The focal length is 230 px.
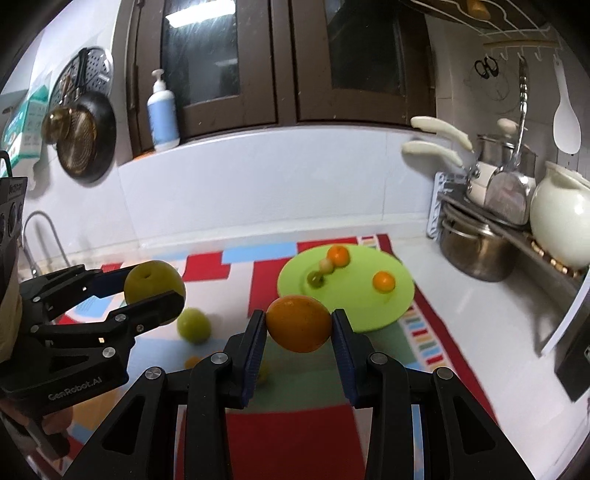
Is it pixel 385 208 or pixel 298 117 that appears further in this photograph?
pixel 385 208

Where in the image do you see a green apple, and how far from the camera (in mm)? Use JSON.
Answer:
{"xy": [194, 326], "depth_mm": 264}

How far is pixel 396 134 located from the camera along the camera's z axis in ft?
1.289

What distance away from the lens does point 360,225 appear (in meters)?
0.477

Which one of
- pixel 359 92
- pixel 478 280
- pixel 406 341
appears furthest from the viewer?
pixel 359 92

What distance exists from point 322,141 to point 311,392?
409 mm

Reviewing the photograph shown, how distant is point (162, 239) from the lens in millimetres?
463

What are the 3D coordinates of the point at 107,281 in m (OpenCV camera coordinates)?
(-0.143, 0.021, 0.124)

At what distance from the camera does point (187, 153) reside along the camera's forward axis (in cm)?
37.7

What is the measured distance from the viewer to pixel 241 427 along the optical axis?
17.8 cm

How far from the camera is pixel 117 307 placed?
0.337 metres

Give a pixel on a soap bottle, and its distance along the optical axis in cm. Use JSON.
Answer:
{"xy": [162, 111], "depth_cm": 32.9}

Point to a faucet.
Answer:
(55, 232)

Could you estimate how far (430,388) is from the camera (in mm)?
60

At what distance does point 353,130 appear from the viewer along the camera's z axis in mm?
388

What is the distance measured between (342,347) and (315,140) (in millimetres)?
398

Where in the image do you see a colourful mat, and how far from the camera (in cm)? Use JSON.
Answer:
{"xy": [295, 436], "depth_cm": 17.1}

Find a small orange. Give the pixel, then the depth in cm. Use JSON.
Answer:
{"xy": [384, 281], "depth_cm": 33.1}

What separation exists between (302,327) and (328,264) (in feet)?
0.915

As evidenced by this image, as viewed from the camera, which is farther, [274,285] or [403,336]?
[274,285]

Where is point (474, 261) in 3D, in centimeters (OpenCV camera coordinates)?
(33.5, 1.5, 33.7)

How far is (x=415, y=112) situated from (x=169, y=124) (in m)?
0.559

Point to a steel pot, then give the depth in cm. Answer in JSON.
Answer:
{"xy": [476, 251], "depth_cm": 32.8}
